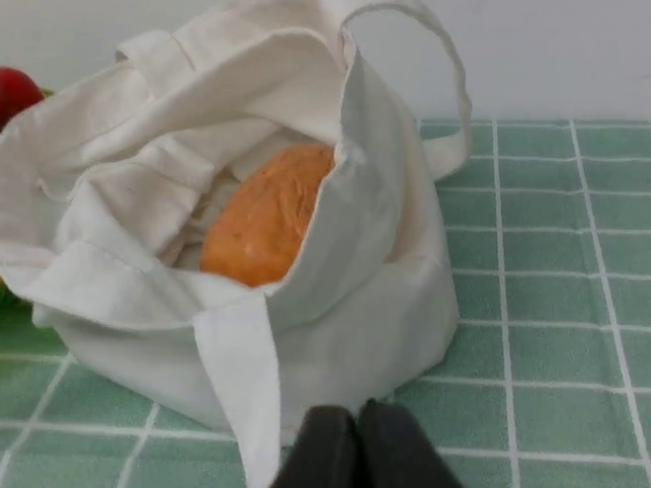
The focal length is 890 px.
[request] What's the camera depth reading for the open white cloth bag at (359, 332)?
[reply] ~33.2 cm.
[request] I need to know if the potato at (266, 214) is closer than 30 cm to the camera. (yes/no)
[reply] No.
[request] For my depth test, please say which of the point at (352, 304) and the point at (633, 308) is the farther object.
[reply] The point at (633, 308).
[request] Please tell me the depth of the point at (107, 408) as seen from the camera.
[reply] ~37.2 cm.
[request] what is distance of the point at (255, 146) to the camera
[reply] ~47.8 cm.
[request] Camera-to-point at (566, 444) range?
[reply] ~33.9 cm.
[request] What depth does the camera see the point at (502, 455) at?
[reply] ~33.6 cm.
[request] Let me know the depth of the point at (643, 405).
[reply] ~35.4 cm.
